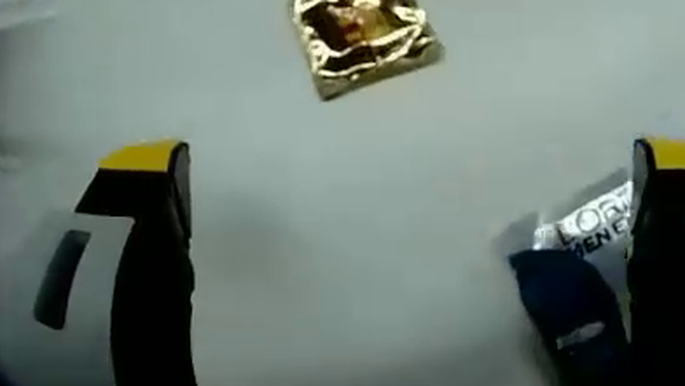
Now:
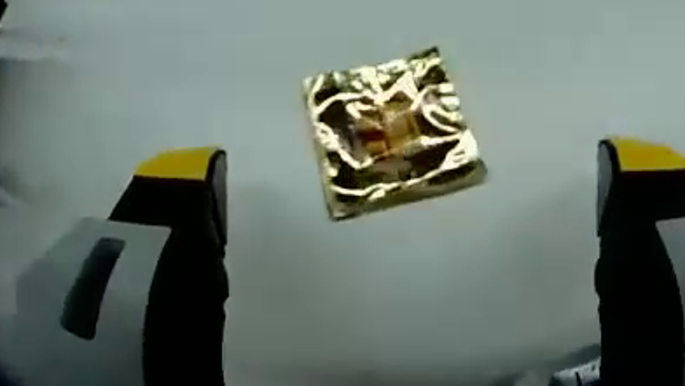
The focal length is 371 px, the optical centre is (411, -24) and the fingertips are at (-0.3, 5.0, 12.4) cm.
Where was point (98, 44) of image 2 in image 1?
[84, 1]
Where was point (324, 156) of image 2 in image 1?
[309, 49]
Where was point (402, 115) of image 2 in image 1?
[372, 10]
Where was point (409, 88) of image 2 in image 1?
out of view
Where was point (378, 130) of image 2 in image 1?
[353, 23]
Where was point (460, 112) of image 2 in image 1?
[417, 7]
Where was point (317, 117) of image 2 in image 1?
[301, 19]
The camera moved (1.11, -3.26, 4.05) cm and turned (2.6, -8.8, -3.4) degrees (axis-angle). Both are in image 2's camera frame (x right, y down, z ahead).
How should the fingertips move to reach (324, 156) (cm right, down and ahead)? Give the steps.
Match in image 1: (309, 49)
Lens distortion: too large to triangulate
Depth by eye ~ 13.6 cm
Right of the camera ~ -3.6 cm
Down from the camera ~ 7.4 cm
Offset = (right, down, depth) - fingertips = (-3.6, 7.4, 13.6) - (-0.3, 5.0, 12.4) = (-3.3, 2.4, 1.2) cm
Between the fingers? no
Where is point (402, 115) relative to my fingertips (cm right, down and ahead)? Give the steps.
Match in image 1: (372, 10)
Lens distortion: small
Without the rotation = (372, 10) rotated by (-2.6, 8.8, 3.4) degrees = (427, 26)
Shift in y = 26 - 115 = -89 px
Pixels from centre = 26 - (-24) = 50 px
Depth = (focal length * move down - pixels from centre * move ahead) / shift = (371 * (-3.26) - 50 * 4.05) / (-89) = (-1209.46 - 202.5) / (-89) = -1411.96 / (-89) = 15.9 cm
Right of the camera ~ -0.4 cm
Down from the camera ~ 6.2 cm
Offset = (right, down, depth) - fingertips = (-0.4, 6.2, 15.9) - (-0.3, 5.0, 12.4) = (-0.1, 1.2, 3.5) cm
Between the fingers? no
